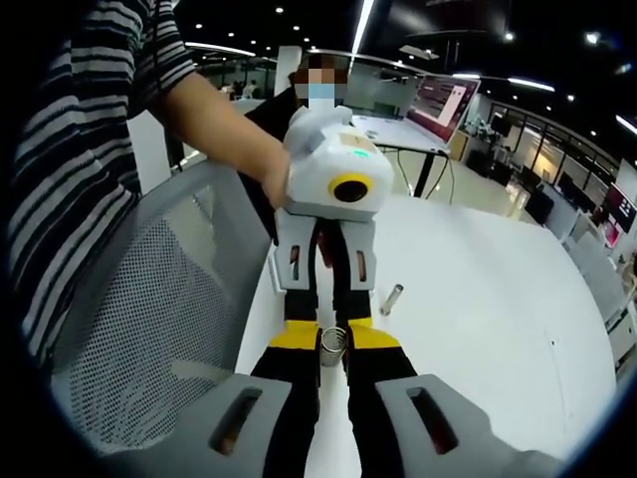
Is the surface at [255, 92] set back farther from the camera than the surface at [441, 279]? yes
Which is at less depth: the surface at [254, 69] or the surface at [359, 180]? It looks like the surface at [359, 180] is nearer.
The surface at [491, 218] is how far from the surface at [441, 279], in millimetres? Approximately 433 mm.
